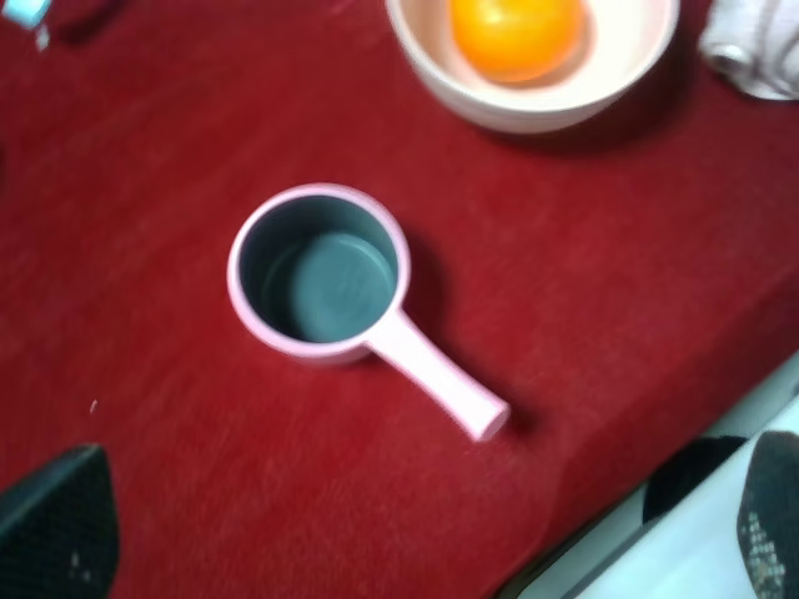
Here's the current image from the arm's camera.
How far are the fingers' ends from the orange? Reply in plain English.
Close to 0.339 meters.
